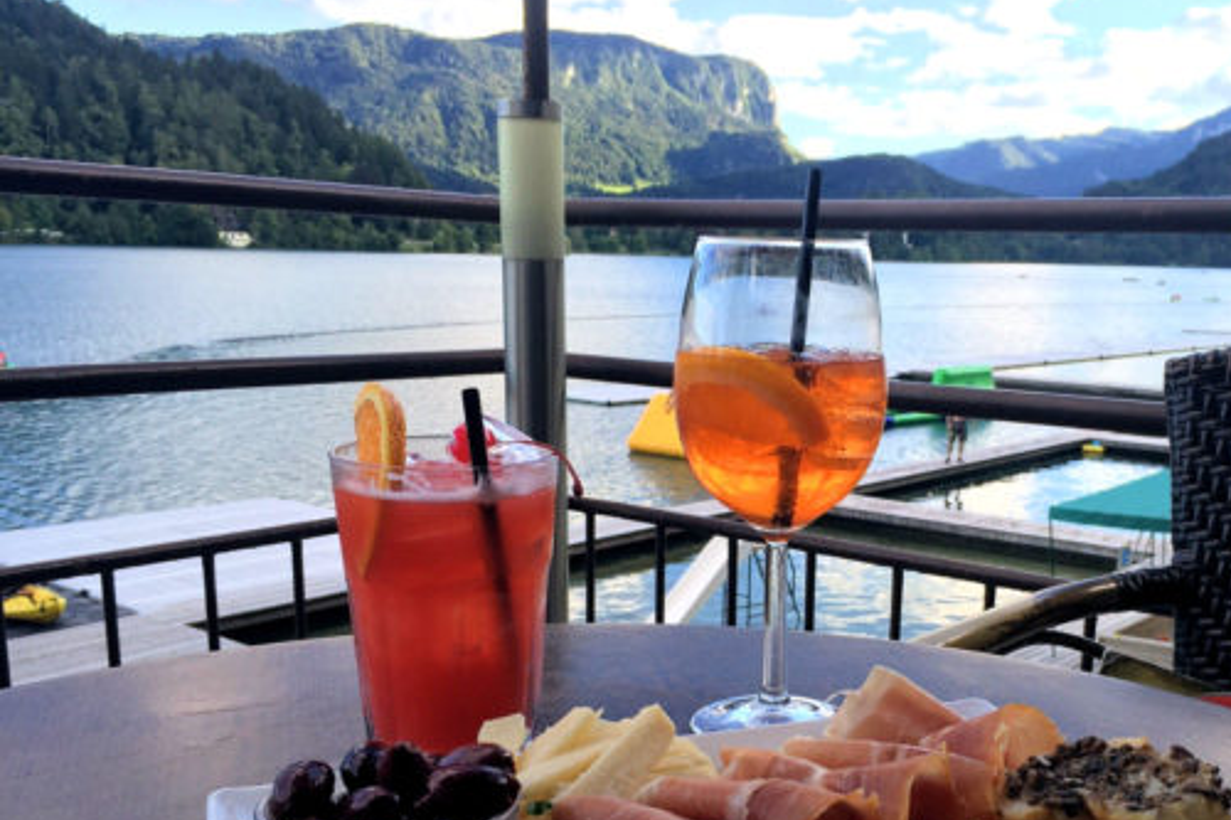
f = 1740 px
Quick check: the wine glass located at 779,410 wider than 7 cm? True or false?
=> True.
How long do you think the wine glass located at 779,410 is?
=> Roughly 21.6 cm.
distance from camera to the black drinking straw located at 798,341?
=> Roughly 77.5 cm.
Would you mind estimating how wide the cocktail straw located at 488,510 is?
=> Roughly 0.6 cm.
How wide is the black drinking straw located at 798,341, so I know how far to open the claw?
=> Roughly 0.6 cm.
